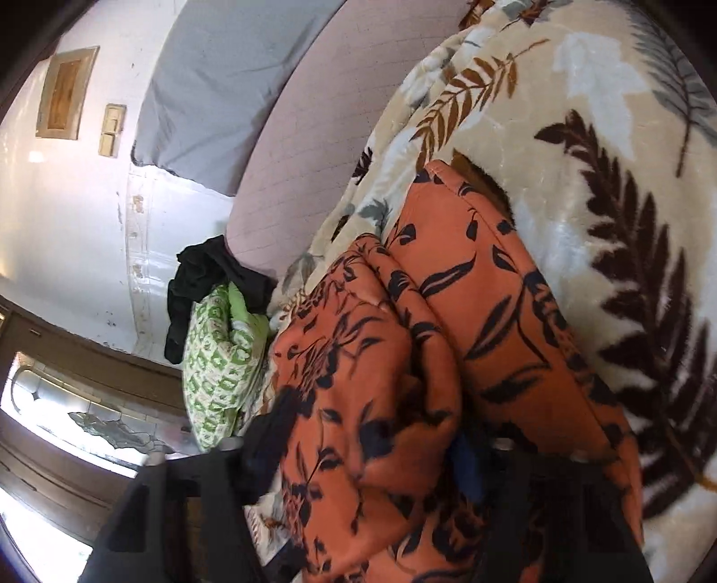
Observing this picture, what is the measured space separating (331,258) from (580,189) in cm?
30.5

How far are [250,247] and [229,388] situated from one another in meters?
0.295

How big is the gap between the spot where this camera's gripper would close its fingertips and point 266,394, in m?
0.397

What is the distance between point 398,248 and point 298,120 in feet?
0.999

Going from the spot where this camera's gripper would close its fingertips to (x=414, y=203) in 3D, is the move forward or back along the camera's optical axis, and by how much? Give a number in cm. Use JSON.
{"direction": "forward", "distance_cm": 6.2}

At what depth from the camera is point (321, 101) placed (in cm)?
30.2

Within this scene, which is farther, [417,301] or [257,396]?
[257,396]

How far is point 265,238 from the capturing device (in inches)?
18.08

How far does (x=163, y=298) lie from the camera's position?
0.903 meters

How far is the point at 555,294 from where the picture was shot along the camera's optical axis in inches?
4.44

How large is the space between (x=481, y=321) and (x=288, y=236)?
0.400 m

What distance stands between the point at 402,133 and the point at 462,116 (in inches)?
3.79

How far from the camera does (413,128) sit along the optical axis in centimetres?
25.9

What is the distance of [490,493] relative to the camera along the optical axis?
0.204 feet

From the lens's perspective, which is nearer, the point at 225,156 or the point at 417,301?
the point at 417,301

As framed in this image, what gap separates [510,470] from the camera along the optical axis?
61 millimetres

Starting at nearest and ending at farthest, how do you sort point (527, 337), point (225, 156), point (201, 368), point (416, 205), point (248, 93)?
point (527, 337)
point (416, 205)
point (248, 93)
point (225, 156)
point (201, 368)

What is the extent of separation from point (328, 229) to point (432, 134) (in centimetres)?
23.0

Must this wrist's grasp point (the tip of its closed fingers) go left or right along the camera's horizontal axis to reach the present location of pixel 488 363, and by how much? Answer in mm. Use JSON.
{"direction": "right", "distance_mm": 53}

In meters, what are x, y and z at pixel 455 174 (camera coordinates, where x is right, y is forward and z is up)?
(0.063, 0.165, 0.097)

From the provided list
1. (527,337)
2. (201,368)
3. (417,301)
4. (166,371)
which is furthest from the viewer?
(166,371)

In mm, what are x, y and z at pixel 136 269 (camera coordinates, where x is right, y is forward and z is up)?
(-866, 772, 177)

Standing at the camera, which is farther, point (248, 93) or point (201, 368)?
point (201, 368)

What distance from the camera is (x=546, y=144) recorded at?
0.388ft

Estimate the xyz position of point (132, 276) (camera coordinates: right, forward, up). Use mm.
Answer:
(-903, 789, 158)

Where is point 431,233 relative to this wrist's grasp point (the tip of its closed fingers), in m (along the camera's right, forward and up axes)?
(0.043, 0.040, 0.090)
